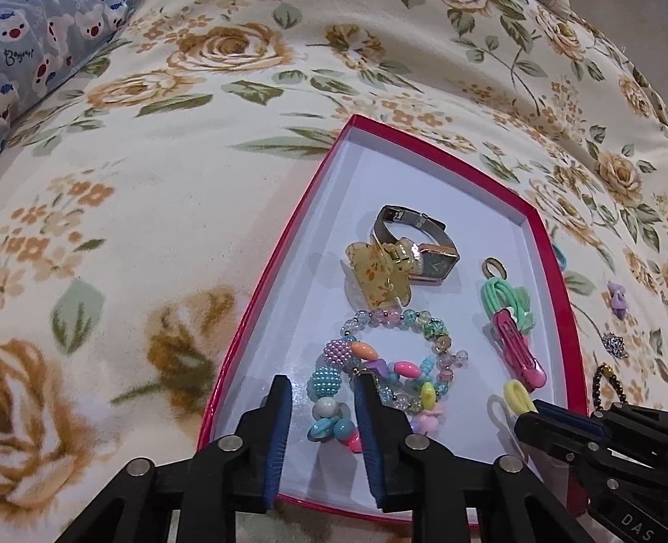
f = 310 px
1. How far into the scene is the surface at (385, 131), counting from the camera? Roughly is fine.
29 centimetres
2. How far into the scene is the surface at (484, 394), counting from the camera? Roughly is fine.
17 centimetres
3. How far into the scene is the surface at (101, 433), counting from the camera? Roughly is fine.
12 centimetres
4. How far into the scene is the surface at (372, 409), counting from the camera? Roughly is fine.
9 centimetres
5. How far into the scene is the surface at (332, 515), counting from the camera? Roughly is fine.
11 centimetres
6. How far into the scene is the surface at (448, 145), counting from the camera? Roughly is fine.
38 centimetres
